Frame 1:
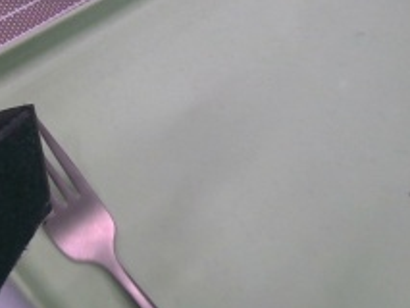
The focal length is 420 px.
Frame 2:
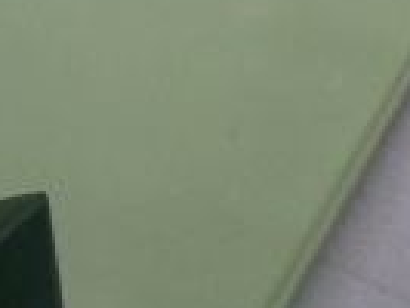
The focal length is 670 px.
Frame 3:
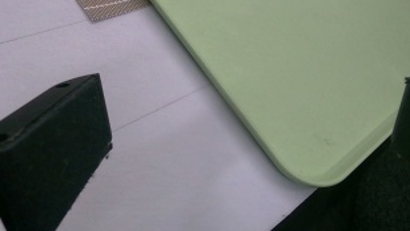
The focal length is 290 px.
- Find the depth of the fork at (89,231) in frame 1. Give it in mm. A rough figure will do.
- 162 mm.
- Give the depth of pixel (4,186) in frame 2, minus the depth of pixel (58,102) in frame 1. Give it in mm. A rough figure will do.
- 44 mm.
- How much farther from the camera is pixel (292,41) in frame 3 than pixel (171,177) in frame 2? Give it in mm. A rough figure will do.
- 44 mm.
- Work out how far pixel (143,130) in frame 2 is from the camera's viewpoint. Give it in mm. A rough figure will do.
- 222 mm.
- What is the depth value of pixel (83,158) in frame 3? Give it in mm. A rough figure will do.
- 77 mm.
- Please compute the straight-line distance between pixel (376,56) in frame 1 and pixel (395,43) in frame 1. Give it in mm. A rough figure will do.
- 18 mm.
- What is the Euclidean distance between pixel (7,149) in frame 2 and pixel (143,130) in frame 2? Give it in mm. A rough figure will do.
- 45 mm.
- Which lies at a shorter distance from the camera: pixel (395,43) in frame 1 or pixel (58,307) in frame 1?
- Pixel (58,307) in frame 1.
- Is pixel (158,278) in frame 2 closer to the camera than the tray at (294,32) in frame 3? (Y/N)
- Y.
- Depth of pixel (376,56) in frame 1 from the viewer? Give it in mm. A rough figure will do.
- 229 mm.
